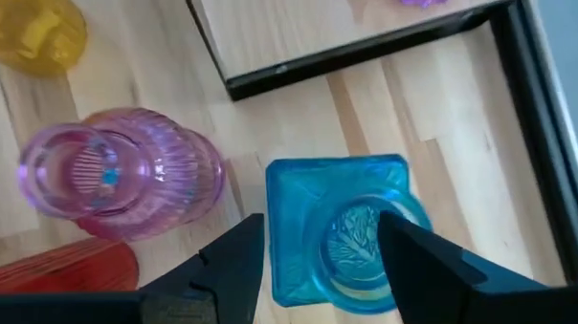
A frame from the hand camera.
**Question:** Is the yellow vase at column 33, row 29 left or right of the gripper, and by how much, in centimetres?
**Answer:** 15.8 centimetres left

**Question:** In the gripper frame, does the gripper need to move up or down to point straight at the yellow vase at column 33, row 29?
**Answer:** up

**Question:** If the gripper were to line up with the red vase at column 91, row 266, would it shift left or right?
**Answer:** left

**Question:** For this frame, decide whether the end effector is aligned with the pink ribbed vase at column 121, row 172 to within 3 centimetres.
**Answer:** no

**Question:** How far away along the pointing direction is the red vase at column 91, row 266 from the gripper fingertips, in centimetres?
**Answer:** 4.6 centimetres

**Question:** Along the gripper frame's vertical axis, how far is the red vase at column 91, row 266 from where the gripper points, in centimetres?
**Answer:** 5.4 centimetres down

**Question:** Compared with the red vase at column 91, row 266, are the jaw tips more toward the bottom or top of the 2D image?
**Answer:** top

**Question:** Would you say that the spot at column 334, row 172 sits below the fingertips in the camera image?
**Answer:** no

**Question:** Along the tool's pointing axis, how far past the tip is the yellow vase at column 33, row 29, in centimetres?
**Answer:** 9.5 centimetres

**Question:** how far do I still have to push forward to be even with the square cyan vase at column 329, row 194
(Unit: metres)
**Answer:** 0.026 metres

